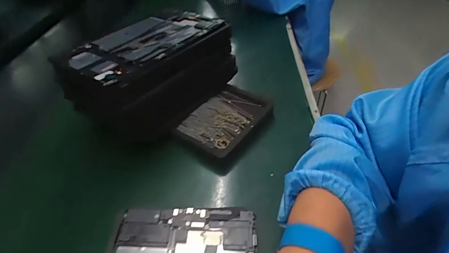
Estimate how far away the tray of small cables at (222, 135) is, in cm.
46.1
